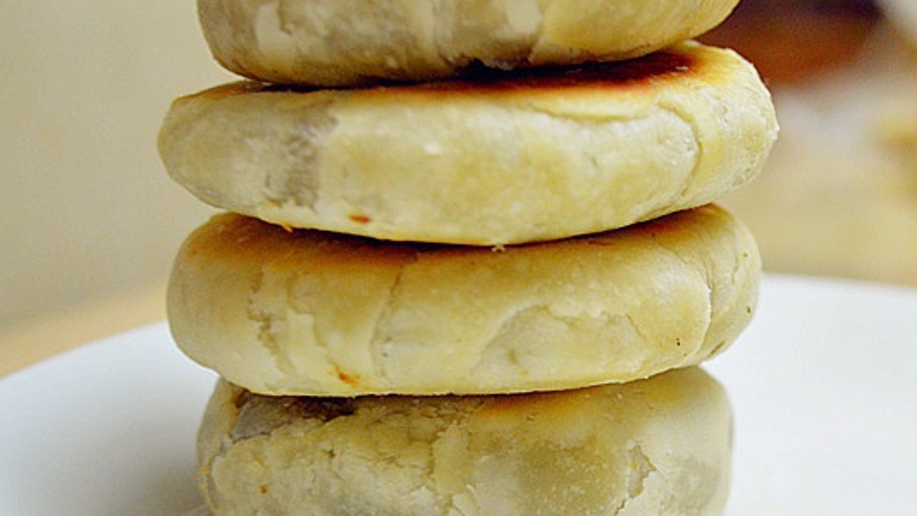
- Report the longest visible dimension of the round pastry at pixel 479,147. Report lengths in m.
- 0.070 m
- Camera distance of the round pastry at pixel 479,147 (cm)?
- 23.5 cm
